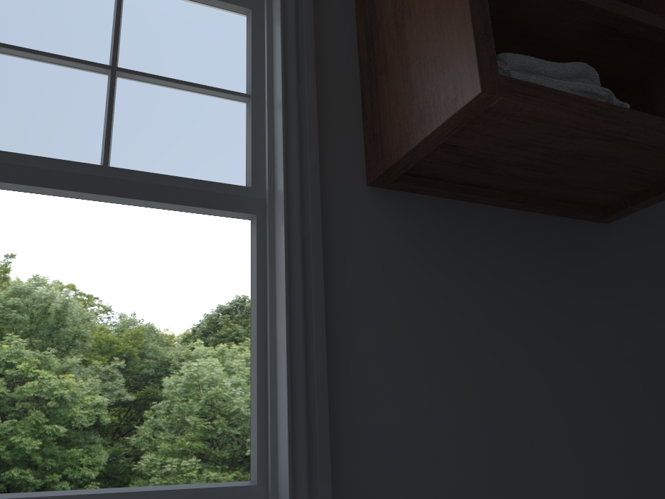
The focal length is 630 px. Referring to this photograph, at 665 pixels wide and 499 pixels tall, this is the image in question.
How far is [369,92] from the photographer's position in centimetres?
126

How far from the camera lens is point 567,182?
1302 millimetres

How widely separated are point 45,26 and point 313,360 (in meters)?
2.55

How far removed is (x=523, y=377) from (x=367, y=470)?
1.29ft

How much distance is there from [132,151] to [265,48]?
176 centimetres

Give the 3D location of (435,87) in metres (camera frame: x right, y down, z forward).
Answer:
(0.17, -0.27, 1.04)

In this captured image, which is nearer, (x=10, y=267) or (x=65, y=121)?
(x=65, y=121)

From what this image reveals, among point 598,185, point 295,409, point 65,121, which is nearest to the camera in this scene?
point 295,409

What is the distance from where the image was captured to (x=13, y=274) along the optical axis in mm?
12771

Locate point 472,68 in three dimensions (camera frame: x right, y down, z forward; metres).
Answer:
(0.21, -0.27, 0.95)

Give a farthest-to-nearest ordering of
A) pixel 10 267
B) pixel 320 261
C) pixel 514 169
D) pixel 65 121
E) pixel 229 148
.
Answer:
pixel 10 267 → pixel 229 148 → pixel 65 121 → pixel 514 169 → pixel 320 261

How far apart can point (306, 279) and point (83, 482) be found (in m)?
12.4

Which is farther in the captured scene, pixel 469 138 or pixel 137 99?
pixel 137 99

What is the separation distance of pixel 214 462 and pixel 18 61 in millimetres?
11001

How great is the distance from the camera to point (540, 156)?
3.88ft

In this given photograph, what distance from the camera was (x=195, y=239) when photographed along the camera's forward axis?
1442cm

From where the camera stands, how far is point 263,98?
4.17ft

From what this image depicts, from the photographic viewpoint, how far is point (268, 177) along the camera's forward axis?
1.17 metres

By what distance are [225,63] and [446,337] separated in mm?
2382

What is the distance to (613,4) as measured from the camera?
118 cm

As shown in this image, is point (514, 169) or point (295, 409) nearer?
point (295, 409)

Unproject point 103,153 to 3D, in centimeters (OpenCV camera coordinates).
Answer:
(-40, -17, 110)

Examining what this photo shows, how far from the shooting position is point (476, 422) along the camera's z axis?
1171 mm
